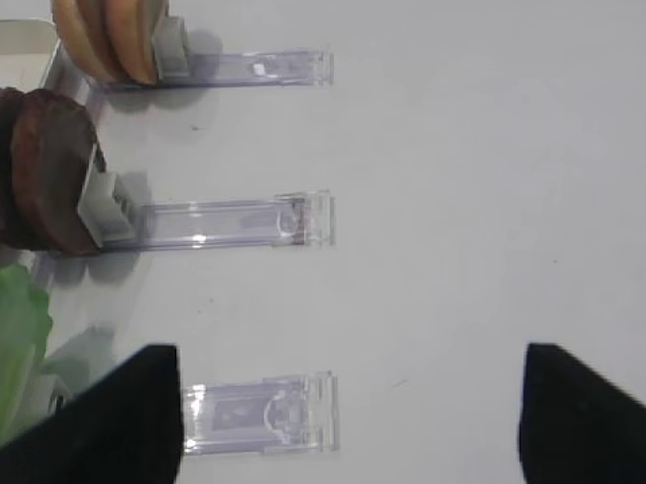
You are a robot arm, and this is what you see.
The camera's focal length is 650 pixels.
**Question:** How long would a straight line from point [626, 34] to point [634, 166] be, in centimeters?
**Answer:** 14.2

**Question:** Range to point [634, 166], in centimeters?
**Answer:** 42.3

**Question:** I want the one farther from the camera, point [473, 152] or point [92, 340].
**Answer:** point [473, 152]

